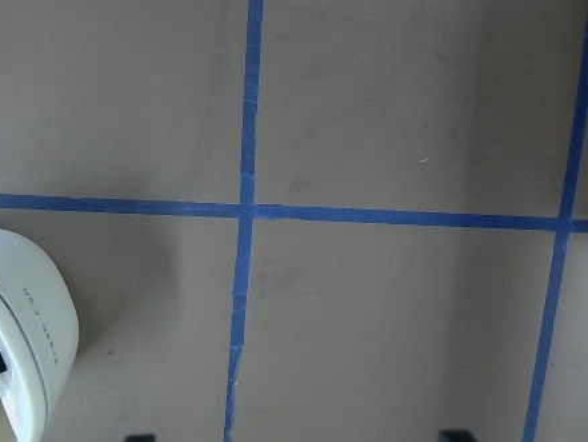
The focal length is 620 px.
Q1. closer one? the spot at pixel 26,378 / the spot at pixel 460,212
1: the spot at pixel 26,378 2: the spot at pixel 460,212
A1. 1: the spot at pixel 26,378

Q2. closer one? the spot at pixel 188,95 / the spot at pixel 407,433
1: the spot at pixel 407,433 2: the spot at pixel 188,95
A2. 2: the spot at pixel 188,95

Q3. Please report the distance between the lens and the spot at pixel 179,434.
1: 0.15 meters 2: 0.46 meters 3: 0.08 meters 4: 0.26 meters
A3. 2: 0.46 meters

